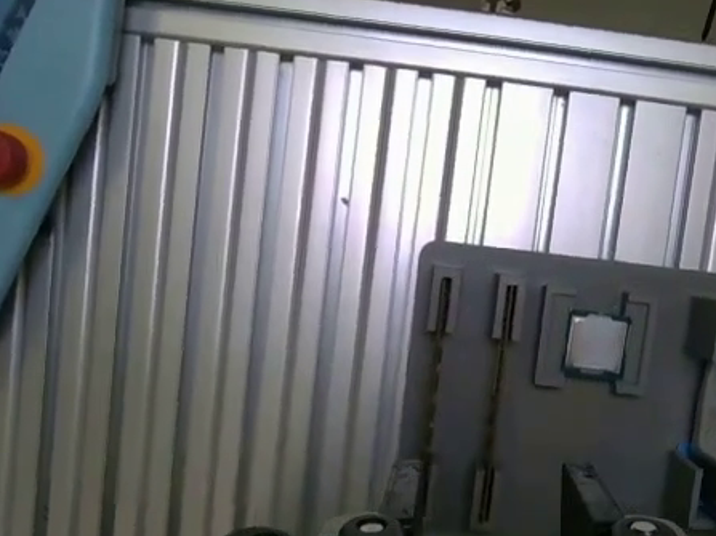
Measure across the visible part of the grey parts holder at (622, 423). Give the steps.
Actual size ≈ 16.9 cm
Edge pixels: (407, 384), (692, 416)
Size in pixels = √((692 - 407)² + (416 - 384)²) = 287 px
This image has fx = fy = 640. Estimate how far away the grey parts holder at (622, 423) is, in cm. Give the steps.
Distance = focal length × actual size / size in pixels = 640 × 16.9 / 287 = 37.7 cm
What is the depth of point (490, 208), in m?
0.37
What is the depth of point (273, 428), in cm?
37.6
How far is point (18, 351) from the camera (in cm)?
37.2
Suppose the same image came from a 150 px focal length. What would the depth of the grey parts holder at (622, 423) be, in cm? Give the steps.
Distance = focal length × actual size / size in pixels = 150 × 16.9 / 287 = 8.8 cm
